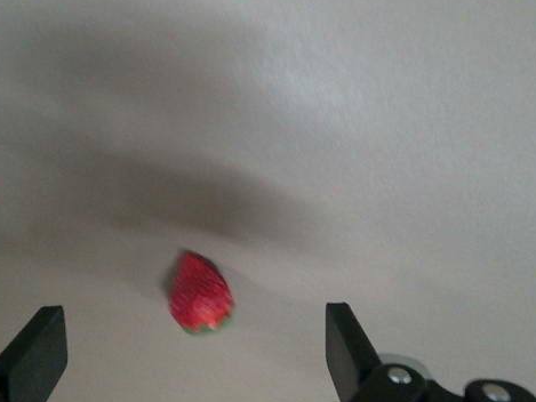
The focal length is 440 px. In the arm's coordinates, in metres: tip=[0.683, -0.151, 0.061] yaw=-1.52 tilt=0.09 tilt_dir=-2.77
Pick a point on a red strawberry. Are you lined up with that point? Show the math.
Red strawberry: pixel (201, 298)
Going straight down, the gripper lands at: (199, 245)
Offset right in the image: about 0.001 m
Offset up in the image: about -0.016 m
Image right, in the arm's axes = (cos(yaw), sin(yaw)) = (cos(-1.52), sin(-1.52)) = (0.051, -0.999)
Image up, in the arm's axes = (-sin(yaw), cos(yaw)) = (0.999, 0.051)
Move = offset right * image right + offset up * image up = 0.001 * (0.051, -0.999) + (-0.016) * (0.999, 0.051) = (-0.016, -0.002) m
Goal = tip + move = (0.683, -0.151) + (-0.016, -0.002) = (0.667, -0.153) m
Distance to move = sqrt((-0.016)^2 + (-0.002)^2) = 0.016 m
Lined up (within 0.02 m)? 0.016 < 0.02, so yes
